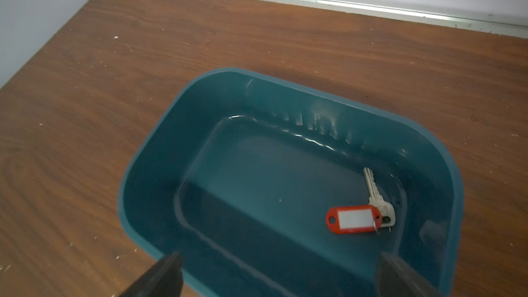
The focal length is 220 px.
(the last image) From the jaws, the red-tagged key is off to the right as seen in the photo.
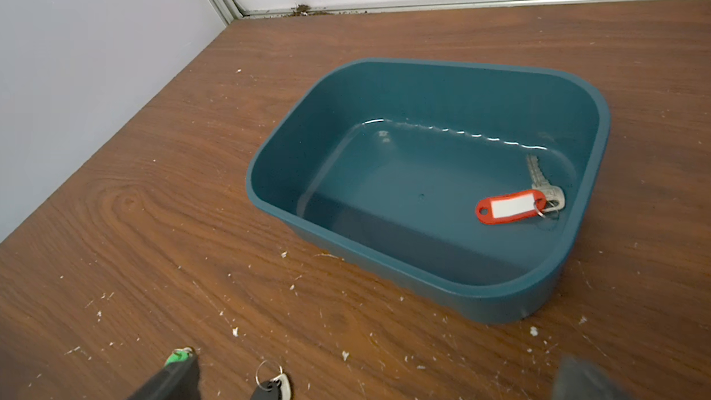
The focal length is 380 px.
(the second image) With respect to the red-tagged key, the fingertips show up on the left side of the frame.
